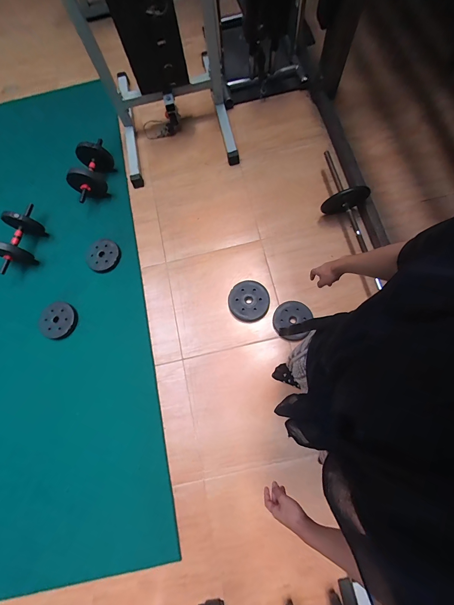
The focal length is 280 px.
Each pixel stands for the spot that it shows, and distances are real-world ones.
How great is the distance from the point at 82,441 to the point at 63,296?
66.0 cm

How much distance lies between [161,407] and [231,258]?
749mm

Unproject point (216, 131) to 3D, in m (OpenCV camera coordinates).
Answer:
(-0.057, -0.933, 1.550)

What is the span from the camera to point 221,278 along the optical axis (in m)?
1.34

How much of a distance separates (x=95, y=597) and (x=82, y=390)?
29.80 inches

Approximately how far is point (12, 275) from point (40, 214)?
1.157ft

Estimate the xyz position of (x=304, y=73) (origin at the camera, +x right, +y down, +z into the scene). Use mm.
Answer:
(411, -1219, 1513)

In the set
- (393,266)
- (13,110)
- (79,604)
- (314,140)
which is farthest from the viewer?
(13,110)

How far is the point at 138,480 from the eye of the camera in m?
1.15

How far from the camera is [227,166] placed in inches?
59.02

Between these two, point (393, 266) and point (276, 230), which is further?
point (276, 230)

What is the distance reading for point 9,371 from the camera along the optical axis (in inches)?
49.74

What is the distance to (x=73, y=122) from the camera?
153.0 centimetres

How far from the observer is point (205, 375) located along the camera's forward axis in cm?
126.6

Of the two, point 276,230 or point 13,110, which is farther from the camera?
point 13,110

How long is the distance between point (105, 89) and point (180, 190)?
1.954ft

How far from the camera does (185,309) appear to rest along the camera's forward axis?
4.381 ft

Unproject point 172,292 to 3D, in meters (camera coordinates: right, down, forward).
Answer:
(-0.262, -0.047, 1.363)

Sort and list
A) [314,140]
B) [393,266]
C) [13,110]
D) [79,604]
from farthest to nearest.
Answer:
[13,110]
[314,140]
[79,604]
[393,266]

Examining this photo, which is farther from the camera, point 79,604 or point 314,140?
point 314,140

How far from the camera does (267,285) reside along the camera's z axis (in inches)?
51.76

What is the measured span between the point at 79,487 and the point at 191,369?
24.78 inches

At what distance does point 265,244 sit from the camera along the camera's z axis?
54.72 inches
